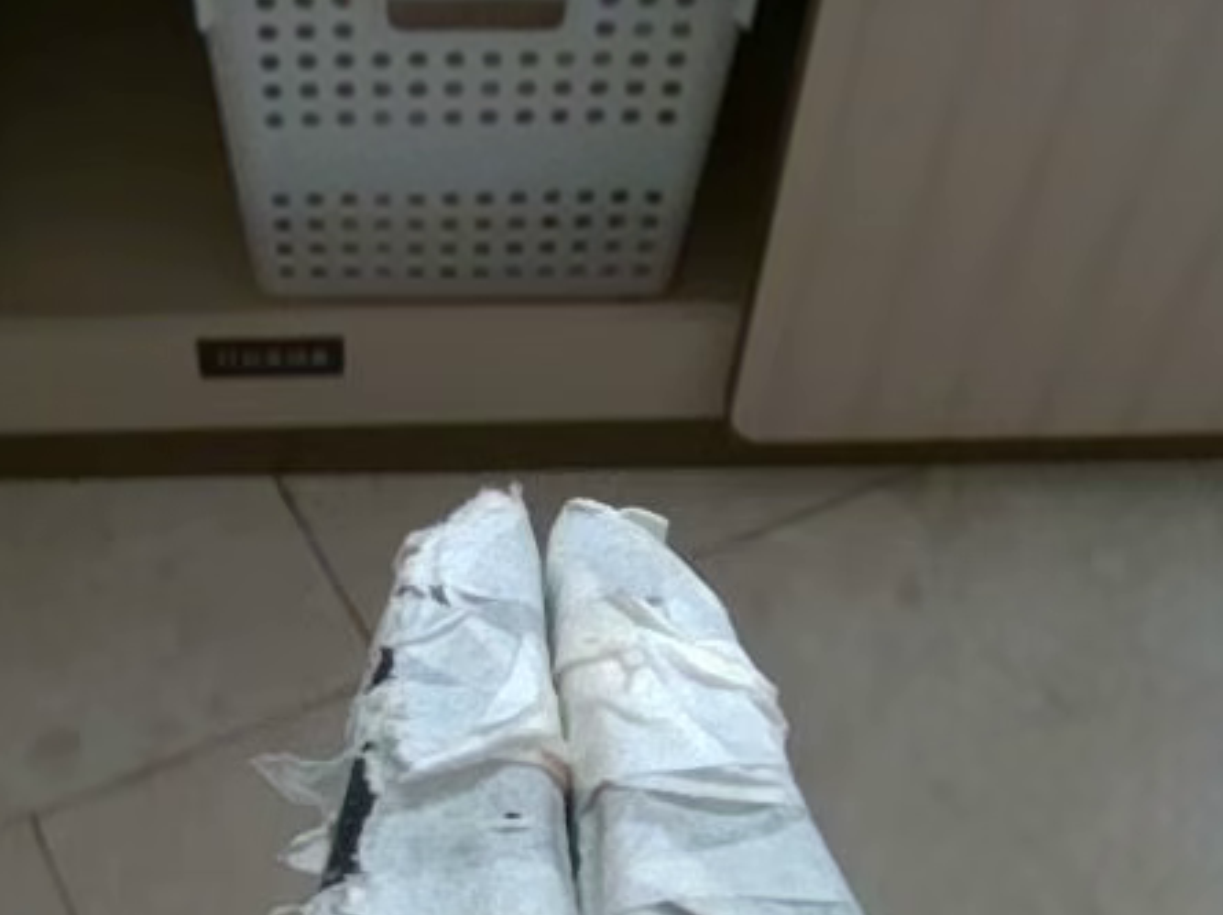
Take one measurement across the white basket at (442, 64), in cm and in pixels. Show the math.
Physical size ≈ 24.1 cm
Edge pixels: (221, 107), (750, 5)
Size in the image = sqrt((750 - 221)^2 + (107 - 5)^2) = 539 px
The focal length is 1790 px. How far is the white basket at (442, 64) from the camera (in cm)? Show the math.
Depth = focal length * physical size / size in the image = 1790 * 24.1 / 539 = 80.0 cm
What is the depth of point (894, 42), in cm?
71.2
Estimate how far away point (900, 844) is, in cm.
83.0
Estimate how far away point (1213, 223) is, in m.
0.796
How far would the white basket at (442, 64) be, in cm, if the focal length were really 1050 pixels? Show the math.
Depth = focal length * physical size / size in the image = 1050 * 24.1 / 539 = 46.9 cm
